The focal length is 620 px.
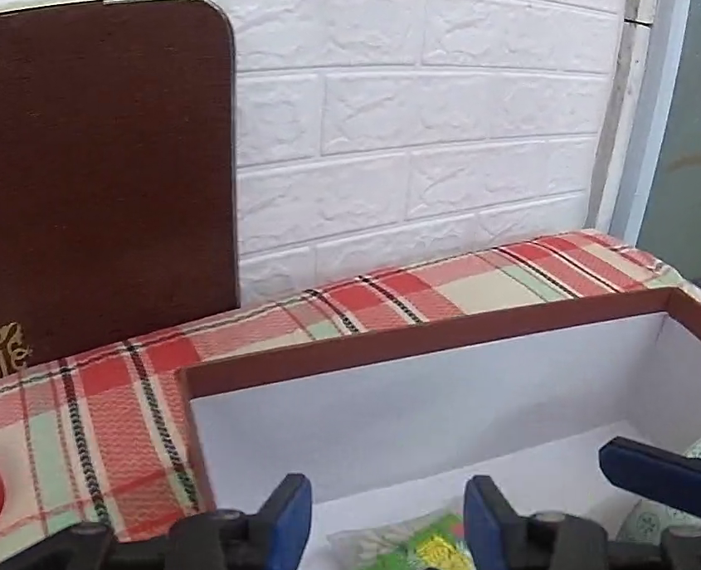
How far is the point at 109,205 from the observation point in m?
0.39

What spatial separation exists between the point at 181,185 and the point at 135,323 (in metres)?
0.11

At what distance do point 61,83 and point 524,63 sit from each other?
43.5cm

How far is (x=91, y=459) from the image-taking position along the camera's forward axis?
32.1cm

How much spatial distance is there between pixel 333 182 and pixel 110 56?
22.4 cm

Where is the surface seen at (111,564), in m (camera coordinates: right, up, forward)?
(-0.038, -0.043, 0.085)

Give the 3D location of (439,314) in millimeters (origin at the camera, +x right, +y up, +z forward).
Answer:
(67, -22, 465)

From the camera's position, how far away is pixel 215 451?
26.1 centimetres

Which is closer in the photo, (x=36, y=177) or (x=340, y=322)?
(x=36, y=177)

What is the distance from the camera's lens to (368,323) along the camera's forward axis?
0.45 metres

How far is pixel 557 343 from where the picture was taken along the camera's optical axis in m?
0.31

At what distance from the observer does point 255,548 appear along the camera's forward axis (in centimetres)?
9.7

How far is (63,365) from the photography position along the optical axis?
0.40 m

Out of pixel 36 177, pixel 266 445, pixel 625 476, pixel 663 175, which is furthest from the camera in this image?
pixel 663 175

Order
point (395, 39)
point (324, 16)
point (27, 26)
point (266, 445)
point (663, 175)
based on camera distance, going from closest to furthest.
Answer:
point (266, 445)
point (27, 26)
point (324, 16)
point (395, 39)
point (663, 175)

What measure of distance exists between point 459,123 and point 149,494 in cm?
42.6

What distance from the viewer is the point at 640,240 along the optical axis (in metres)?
0.82

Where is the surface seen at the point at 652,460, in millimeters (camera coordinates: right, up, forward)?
(94, -54, 172)

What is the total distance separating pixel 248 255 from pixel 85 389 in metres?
0.18

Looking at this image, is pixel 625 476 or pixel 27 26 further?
pixel 27 26

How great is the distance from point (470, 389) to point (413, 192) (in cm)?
30.4

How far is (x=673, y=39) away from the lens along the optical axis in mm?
637
